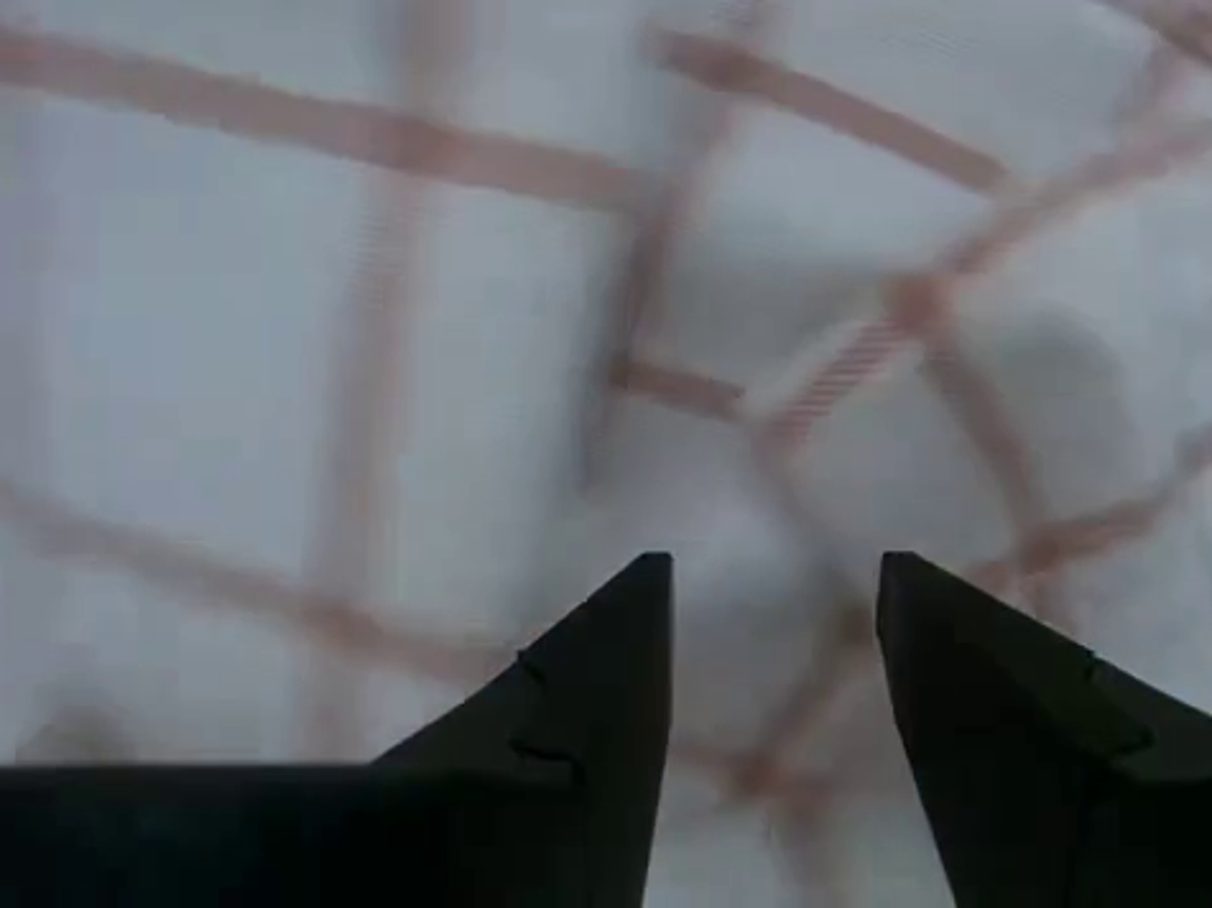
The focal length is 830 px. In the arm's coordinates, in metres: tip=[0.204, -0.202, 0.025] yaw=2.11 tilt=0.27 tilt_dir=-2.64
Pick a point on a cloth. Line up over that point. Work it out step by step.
Cloth: pixel (241, 294)
Spot straight below the gripper: (763, 540)
Gap right in the picture: about -0.085 m
Gap up in the picture: about 0.041 m
Picture right, in the arm's axes = (cos(yaw), sin(yaw)) = (cos(2.11), sin(2.11)) = (-0.513, 0.858)
Picture up, in the arm's axes = (-sin(yaw), cos(yaw)) = (-0.858, -0.513)
Move = gap right * picture right + gap up * picture up = -0.085 * (-0.513, 0.858) + 0.041 * (-0.858, -0.513) = (0.008, -0.094) m
Goal = tip + move = (0.204, -0.202) + (0.008, -0.094) = (0.212, -0.296) m
Distance to move = sqrt(0.008^2 + (-0.094)^2) = 0.094 m
Lined up to begin with (within 0.02 m)? 0.094 >= 0.02, so no
